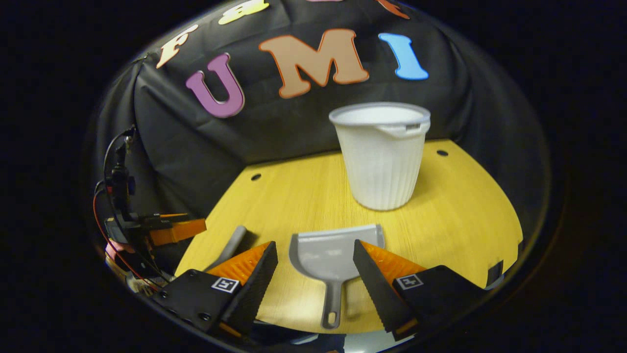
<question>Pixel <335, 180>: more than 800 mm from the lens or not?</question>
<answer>no</answer>
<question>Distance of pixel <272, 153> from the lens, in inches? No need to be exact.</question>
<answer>about 26 in</answer>
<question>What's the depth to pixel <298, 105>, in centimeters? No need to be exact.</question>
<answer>about 50 cm</answer>
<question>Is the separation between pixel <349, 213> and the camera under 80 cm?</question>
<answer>yes</answer>
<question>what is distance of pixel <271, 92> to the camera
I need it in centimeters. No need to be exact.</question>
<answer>about 46 cm</answer>
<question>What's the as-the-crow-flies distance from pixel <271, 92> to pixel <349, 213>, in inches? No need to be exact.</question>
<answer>about 20 in</answer>
